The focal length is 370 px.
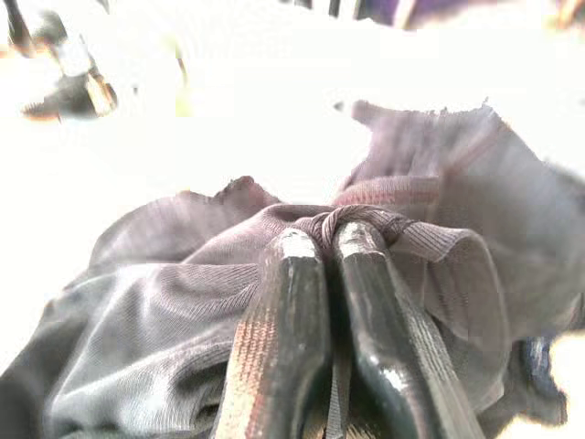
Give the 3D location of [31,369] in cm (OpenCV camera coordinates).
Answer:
(-8.9, 5.3, 12.6)

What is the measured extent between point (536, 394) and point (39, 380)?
0.19m

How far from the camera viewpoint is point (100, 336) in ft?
0.40

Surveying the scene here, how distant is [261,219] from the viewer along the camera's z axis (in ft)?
0.42

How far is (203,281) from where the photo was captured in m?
0.12

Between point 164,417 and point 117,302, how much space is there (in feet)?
0.15

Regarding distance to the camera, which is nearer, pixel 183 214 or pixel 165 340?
pixel 165 340

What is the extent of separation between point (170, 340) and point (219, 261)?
0.03m

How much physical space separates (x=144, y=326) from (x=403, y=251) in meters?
0.08

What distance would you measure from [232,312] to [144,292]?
0.04 m

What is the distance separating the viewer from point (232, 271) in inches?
4.52

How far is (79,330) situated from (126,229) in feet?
0.15

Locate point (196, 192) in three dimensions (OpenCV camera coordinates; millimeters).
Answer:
(-45, -10, 174)

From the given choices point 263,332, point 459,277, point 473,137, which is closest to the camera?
point 263,332

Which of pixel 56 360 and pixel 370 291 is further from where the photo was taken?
pixel 56 360

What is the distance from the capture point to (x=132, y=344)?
11.4 cm

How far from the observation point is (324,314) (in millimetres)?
60

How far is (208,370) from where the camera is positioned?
0.09m

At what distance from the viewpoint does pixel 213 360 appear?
9.3cm

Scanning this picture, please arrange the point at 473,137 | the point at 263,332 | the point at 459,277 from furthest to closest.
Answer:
the point at 473,137 > the point at 459,277 > the point at 263,332

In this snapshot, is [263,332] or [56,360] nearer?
[263,332]

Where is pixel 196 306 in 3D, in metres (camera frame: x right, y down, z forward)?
(-0.028, 0.027, 0.109)

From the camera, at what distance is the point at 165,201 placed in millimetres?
170
